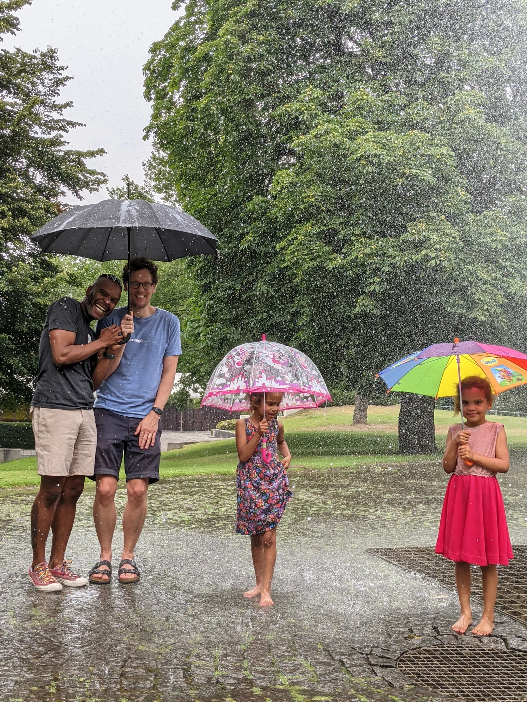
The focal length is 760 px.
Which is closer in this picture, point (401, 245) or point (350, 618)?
point (350, 618)

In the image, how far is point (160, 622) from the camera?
4.38 m

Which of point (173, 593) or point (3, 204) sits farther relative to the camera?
point (3, 204)

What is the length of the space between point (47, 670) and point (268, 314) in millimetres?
15320

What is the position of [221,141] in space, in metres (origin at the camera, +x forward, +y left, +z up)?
(18.62, 1.03, 5.11)

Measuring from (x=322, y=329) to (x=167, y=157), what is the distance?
10.2 meters

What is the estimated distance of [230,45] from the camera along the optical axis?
17.9 meters

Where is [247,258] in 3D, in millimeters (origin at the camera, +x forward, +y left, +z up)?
(19141, 409, 2327)

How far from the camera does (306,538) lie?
720 cm

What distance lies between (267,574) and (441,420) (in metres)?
36.9

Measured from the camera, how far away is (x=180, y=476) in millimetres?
13820

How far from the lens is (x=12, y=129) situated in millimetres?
21875

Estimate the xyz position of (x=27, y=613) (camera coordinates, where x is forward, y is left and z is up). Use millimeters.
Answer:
(4484, 1384, -1539)

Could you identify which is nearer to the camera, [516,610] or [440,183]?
[516,610]

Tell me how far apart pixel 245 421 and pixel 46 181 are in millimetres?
20527

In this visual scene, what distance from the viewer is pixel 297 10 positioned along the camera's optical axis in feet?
60.1

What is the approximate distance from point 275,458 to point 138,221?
1800 mm

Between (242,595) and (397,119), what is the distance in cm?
1364

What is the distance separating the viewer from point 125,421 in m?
5.26

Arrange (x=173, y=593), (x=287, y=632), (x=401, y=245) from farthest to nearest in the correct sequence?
(x=401, y=245) → (x=173, y=593) → (x=287, y=632)

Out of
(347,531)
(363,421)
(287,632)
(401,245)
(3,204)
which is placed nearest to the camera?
(287,632)

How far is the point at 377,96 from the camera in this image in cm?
1759

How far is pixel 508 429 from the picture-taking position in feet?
115
